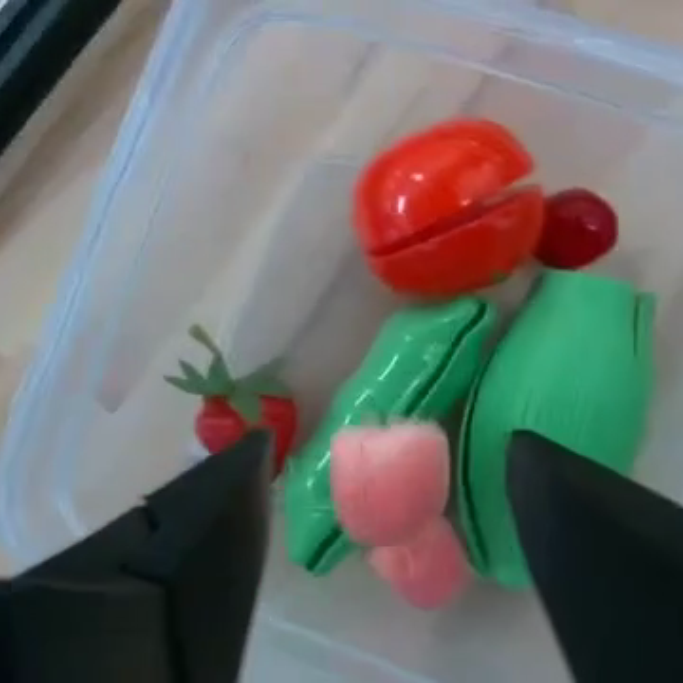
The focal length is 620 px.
In the camera on the hand, the cut red tomato located at (444,181) is how much up or down from the gripper center line?
Answer:
up: 39 mm
would 47 mm of forward travel leave the gripper short of the cut red tomato located at (444,181)
True or false?
Answer:
true
Say whether the cut red tomato located at (444,181) is left of the gripper. True or false?
Answer:
false
Along the tool's pointing axis, how far past the tip is the little strawberry located at (232,406)?
Answer:
98 mm
gripper has to go left to reach the little strawberry located at (232,406)? True or false?
Answer:
true
